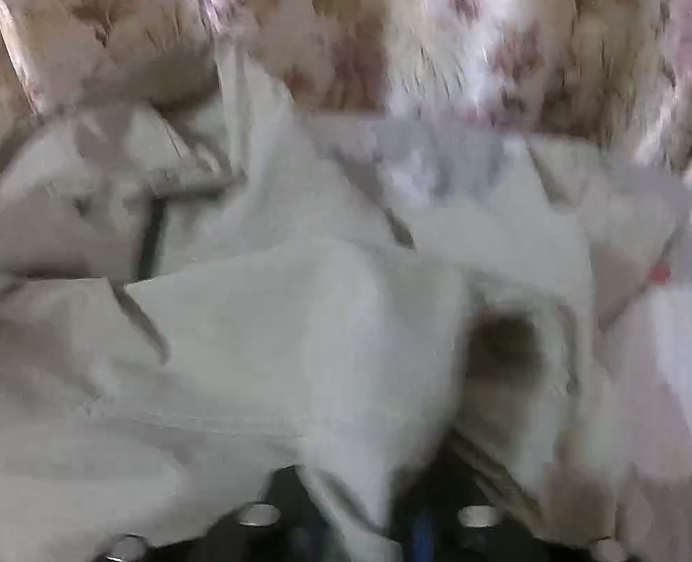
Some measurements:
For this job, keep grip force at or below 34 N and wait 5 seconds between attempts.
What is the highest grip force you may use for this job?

The highest grip force I may use is 34 N.

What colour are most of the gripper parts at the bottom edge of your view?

They are mostly black.

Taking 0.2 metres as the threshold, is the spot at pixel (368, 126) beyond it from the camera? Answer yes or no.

yes

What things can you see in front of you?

I can see a crumpled piece of clothing or cloth, some fabric behind it, and parts of my gripper.

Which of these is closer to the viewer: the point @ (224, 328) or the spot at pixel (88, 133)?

the point @ (224, 328)

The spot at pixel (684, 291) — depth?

~0.221 metres

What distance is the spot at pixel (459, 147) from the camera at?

~0.314 metres

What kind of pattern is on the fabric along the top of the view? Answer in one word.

Floral

